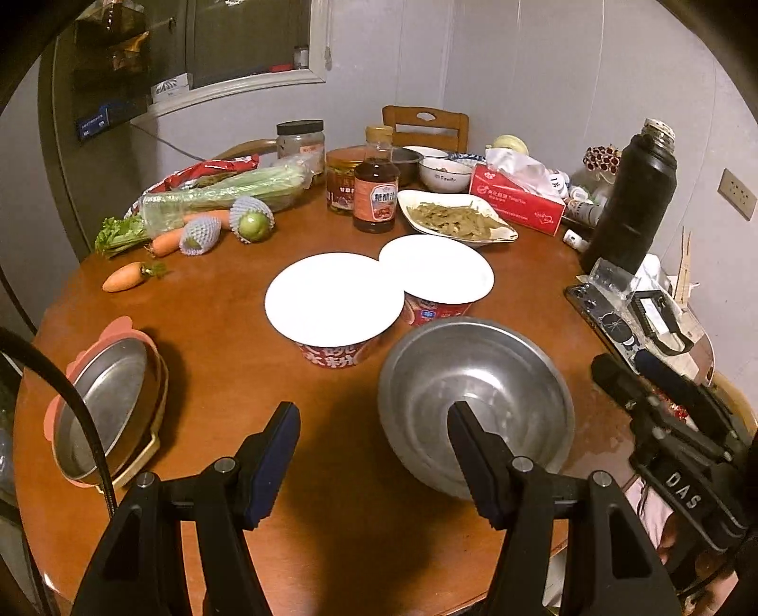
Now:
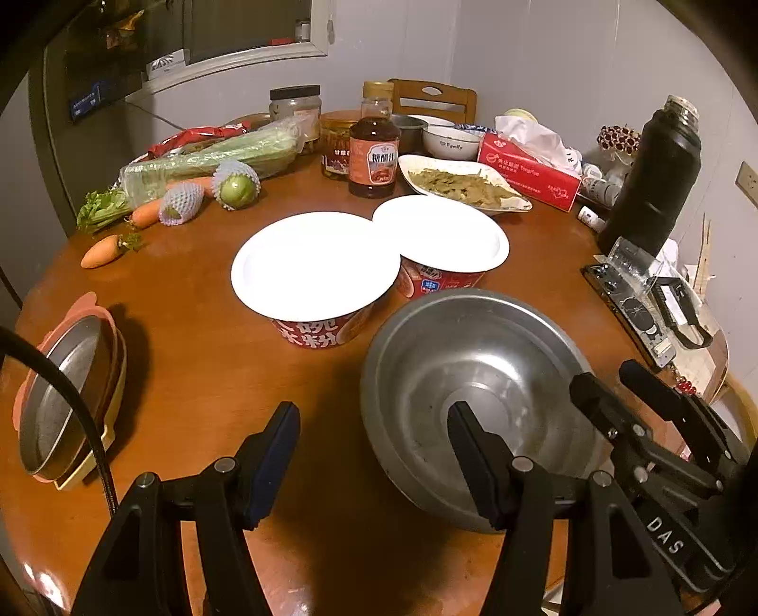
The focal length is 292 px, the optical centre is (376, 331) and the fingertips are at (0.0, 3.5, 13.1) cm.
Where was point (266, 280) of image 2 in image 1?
[294, 313]
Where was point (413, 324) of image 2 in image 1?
[416, 347]
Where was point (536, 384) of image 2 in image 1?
[519, 393]
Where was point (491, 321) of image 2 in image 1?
[480, 342]
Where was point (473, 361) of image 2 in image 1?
[465, 375]
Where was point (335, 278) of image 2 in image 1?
[351, 312]
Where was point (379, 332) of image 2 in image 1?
[389, 354]
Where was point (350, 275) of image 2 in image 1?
[363, 309]
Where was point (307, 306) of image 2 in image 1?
[331, 335]
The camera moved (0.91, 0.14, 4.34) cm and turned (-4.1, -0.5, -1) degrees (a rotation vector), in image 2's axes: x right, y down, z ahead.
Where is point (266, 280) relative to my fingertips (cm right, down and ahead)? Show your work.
Match in image 1: (294, 313)
Lens distortion: too large to triangulate
Depth by eye: about 17.0 cm
Right of the camera: about -6.8 cm
Down from the camera: about -3.1 cm
From the fingertips = (right, down, depth) - fingertips = (-6.8, -3.1, 17.0) - (0.0, 3.5, 13.1) = (-6.8, -6.6, 3.9) cm
Between the fingers? no
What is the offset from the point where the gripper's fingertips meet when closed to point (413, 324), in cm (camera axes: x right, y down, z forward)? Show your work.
Match in image 1: (416, 347)
Lens distortion: small
Without the rotation = (416, 347) rotated by (4.1, 0.5, 1) degrees = (418, 327)
Shift in x = 418 - 413 = 5 px, too small to triangulate
Depth by eye: about 16.6 cm
Right of the camera = (x - centre x) * depth / focal length = (413 - 376) * 16.6 / 292 = 2.1 cm
Down from the camera = (y - centre y) * depth / focal length = (324 - 331) * 16.6 / 292 = -0.4 cm
From the fingertips = (right, down, depth) - fingertips = (2.1, -0.4, 16.6) - (0.0, 3.5, 13.1) = (2.1, -3.9, 3.5) cm
Between the fingers? no
